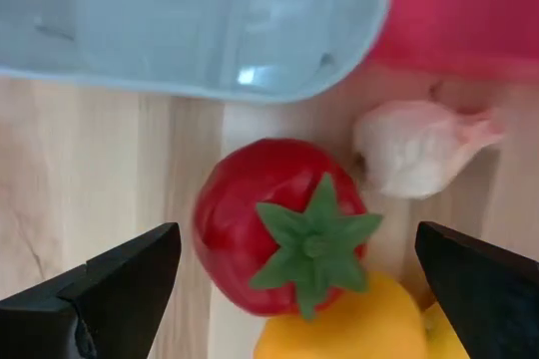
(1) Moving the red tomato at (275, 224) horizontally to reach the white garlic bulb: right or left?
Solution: Right
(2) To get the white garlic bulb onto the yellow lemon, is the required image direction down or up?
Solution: Down
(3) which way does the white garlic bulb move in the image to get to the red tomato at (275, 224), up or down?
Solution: Down
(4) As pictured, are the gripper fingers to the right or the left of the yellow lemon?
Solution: Left
